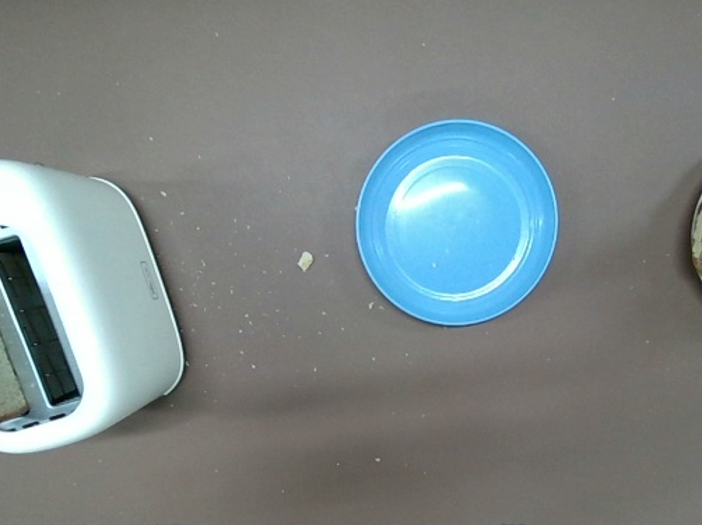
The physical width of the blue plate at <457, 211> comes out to 19.6 cm.
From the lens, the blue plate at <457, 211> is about 54.0 cm away.
